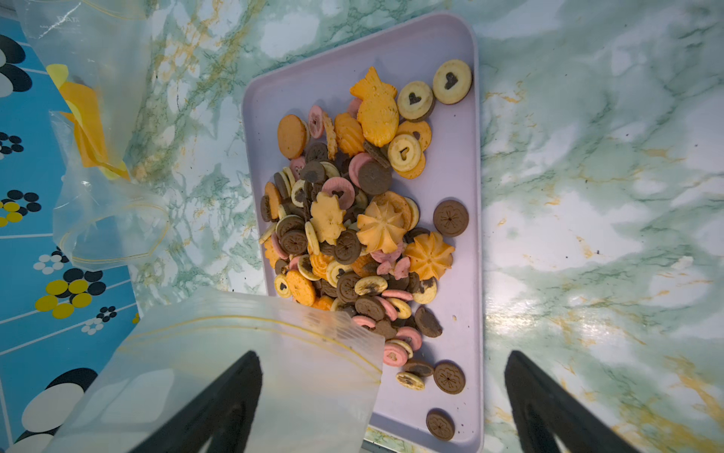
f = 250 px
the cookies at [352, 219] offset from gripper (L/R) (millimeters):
left by 24
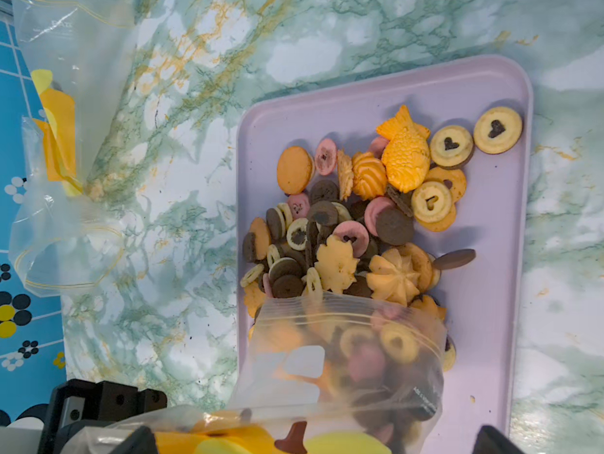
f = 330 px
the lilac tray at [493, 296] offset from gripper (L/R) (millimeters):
right by 140
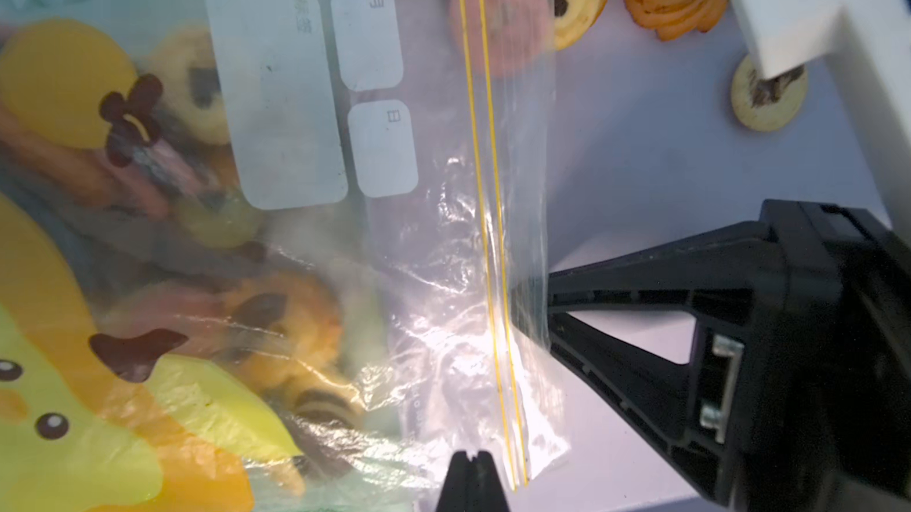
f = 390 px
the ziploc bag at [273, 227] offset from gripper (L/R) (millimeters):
left by 59
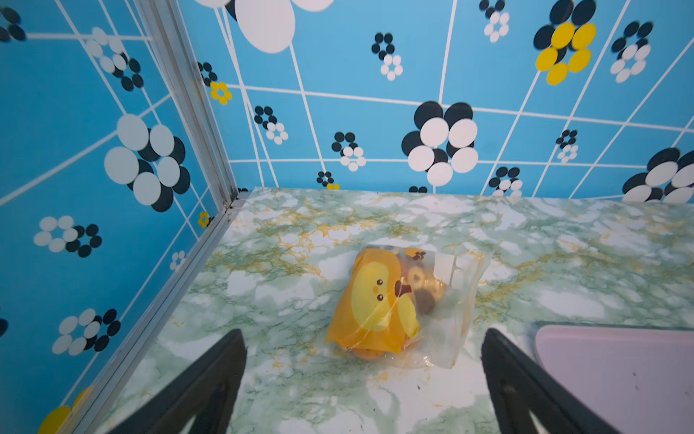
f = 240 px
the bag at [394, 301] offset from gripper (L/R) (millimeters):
right by 45
